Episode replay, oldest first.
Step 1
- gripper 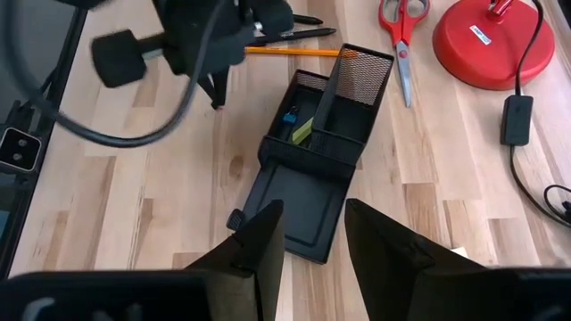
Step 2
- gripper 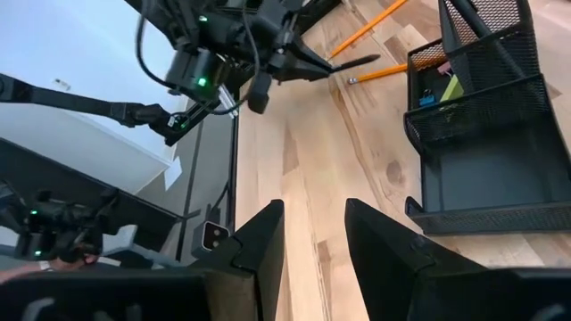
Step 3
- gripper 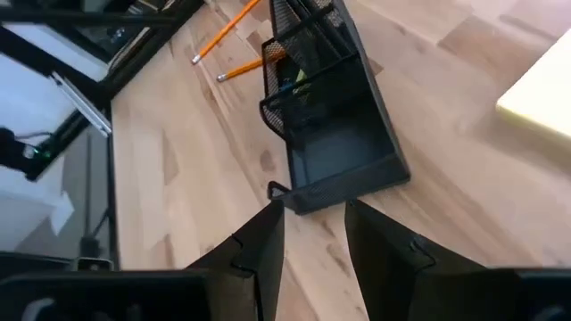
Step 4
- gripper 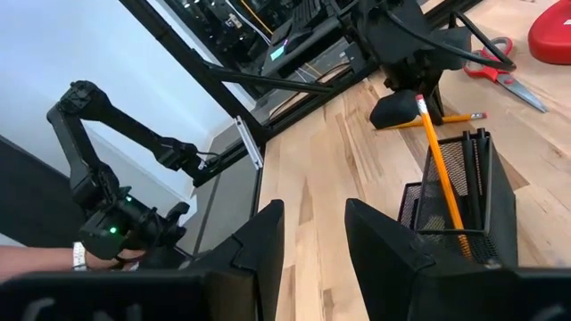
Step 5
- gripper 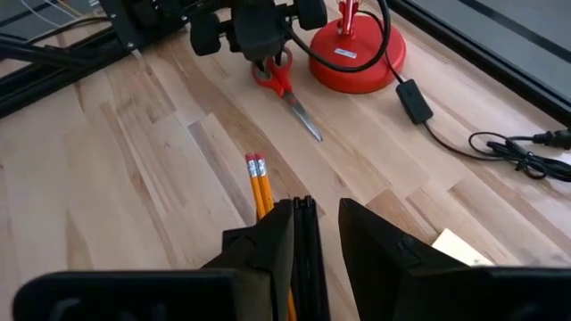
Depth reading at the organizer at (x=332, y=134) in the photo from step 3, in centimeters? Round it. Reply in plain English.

From the lens, the organizer at (x=332, y=134) in the photo from step 3 is about 29cm away.

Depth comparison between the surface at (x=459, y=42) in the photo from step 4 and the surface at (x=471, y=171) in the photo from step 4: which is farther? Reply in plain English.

Given the surface at (x=459, y=42) in the photo from step 4 and the surface at (x=471, y=171) in the photo from step 4, the farther one from the lens is the surface at (x=459, y=42) in the photo from step 4.

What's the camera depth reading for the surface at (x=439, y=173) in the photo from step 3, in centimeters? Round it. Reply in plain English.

Seen from the camera, the surface at (x=439, y=173) in the photo from step 3 lies at a depth of 22cm.

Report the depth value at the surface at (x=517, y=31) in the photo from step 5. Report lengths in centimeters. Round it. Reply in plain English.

The distance between the lens and the surface at (x=517, y=31) in the photo from step 5 is 163cm.

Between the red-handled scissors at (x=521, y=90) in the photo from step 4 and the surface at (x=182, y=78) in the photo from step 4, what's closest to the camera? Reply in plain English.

Out of the red-handled scissors at (x=521, y=90) in the photo from step 4 and the surface at (x=182, y=78) in the photo from step 4, closest to the camera is the red-handled scissors at (x=521, y=90) in the photo from step 4.

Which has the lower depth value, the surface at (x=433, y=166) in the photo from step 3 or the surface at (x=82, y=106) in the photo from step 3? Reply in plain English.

Between the surface at (x=82, y=106) in the photo from step 3 and the surface at (x=433, y=166) in the photo from step 3, the nearer to the camera turns out to be the surface at (x=433, y=166) in the photo from step 3.

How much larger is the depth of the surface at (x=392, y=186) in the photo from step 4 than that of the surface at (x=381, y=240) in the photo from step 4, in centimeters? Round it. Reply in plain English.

Subtracting the depth of the surface at (x=381, y=240) in the photo from step 4 from that of the surface at (x=392, y=186) in the photo from step 4 gives 35cm.

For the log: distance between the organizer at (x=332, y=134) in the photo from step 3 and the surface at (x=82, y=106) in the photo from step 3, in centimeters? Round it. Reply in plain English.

The organizer at (x=332, y=134) in the photo from step 3 and the surface at (x=82, y=106) in the photo from step 3 are 55cm apart.

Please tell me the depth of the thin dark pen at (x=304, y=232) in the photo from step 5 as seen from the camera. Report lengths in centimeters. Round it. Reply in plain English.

The distance between the lens and the thin dark pen at (x=304, y=232) in the photo from step 5 is 25cm.

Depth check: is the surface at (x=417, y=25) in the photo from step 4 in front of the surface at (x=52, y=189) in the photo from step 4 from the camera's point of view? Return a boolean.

True

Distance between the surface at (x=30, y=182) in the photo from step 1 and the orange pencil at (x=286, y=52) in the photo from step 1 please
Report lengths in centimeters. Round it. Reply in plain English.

The actual distance between the surface at (x=30, y=182) in the photo from step 1 and the orange pencil at (x=286, y=52) in the photo from step 1 is close to 37cm.

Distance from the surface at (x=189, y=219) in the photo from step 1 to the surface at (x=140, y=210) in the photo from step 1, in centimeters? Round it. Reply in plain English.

The direct distance between the surface at (x=140, y=210) in the photo from step 1 and the surface at (x=189, y=219) in the photo from step 1 works out to 6cm.

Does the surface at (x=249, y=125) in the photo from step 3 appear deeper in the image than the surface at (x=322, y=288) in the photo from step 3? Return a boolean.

True

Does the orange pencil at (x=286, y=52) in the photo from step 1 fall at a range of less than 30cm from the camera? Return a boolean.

False

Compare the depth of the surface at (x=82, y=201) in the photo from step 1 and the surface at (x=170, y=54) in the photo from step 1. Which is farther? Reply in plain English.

Of the surface at (x=82, y=201) in the photo from step 1 and the surface at (x=170, y=54) in the photo from step 1, the more remote from the camera is the surface at (x=82, y=201) in the photo from step 1.

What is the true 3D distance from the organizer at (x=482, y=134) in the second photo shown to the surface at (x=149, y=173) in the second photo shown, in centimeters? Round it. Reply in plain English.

The estimated distance from the surface at (x=149, y=173) in the second photo shown to the organizer at (x=482, y=134) in the second photo shown is 327cm.

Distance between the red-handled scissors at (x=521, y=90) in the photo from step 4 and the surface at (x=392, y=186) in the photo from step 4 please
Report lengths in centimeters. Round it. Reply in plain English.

The vector from the red-handled scissors at (x=521, y=90) in the photo from step 4 to the surface at (x=392, y=186) in the photo from step 4 has a length of 21cm.

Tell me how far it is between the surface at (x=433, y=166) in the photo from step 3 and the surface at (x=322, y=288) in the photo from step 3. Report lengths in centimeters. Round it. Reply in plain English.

The Euclidean distance from the surface at (x=433, y=166) in the photo from step 3 to the surface at (x=322, y=288) in the photo from step 3 measures 13cm.

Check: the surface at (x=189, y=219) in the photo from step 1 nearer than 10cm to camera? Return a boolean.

False

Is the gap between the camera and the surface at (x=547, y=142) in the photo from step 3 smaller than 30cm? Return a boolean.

True

